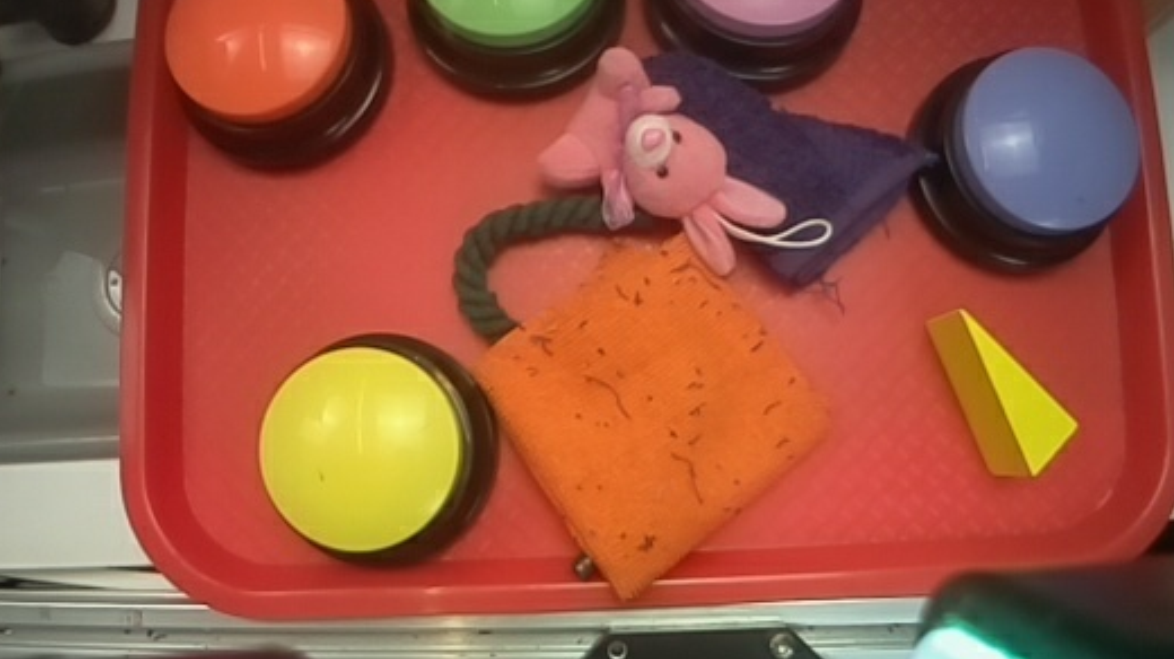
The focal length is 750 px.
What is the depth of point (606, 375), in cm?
26.8
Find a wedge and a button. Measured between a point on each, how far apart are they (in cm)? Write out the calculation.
Wedge: at (999, 391), depth ~ 26.4 cm
Button: at (369, 447), depth ~ 25.6 cm
Gap in the image plane ~ 22.3 cm
Depth gap = 26.4 - 25.6 = 0.8 cm
Total distance = sqrt(gap in the image plane**2 + depth gap**2) = sqrt(22.3**2 + 0.8**2) = 22.3 cm
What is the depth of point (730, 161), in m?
0.277
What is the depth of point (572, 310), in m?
0.270
